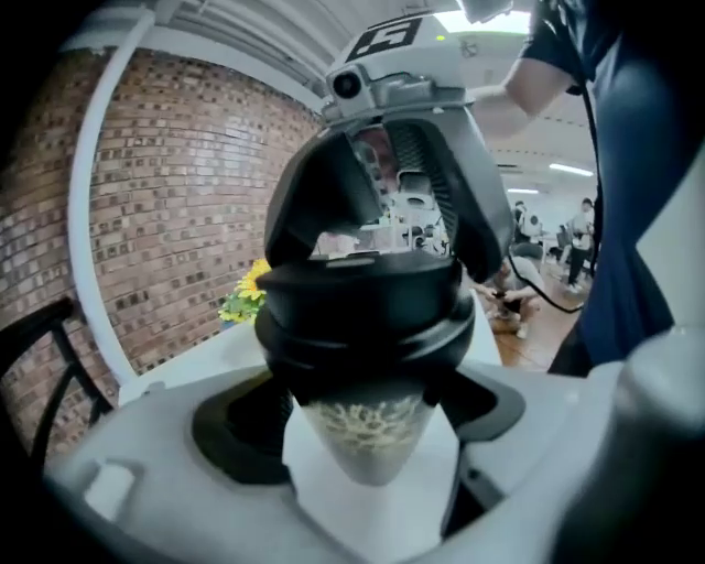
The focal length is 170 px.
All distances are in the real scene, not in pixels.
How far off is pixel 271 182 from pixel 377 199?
50.31 inches

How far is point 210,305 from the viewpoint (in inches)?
30.29

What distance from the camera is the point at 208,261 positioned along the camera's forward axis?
749 mm

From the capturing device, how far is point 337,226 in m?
0.14

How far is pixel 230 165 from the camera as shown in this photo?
2.494ft

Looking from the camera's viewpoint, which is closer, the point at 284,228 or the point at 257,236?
the point at 284,228

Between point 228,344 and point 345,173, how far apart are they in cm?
42.0

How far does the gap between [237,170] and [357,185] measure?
1189mm

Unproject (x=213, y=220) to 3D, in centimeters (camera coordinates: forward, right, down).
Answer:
(74.3, -81.9, -33.5)

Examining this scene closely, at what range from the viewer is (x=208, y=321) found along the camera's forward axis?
29.75 inches

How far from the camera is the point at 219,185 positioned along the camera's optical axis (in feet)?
2.41

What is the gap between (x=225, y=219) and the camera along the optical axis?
0.81m

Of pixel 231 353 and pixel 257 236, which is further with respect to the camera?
pixel 257 236

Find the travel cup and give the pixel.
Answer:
(370, 424)

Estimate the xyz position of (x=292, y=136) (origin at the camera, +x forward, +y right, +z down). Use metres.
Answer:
(1.104, -0.549, -1.231)

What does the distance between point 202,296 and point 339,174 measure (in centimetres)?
105.8

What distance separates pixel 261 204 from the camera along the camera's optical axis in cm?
100.6

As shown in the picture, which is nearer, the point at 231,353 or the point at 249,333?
the point at 231,353
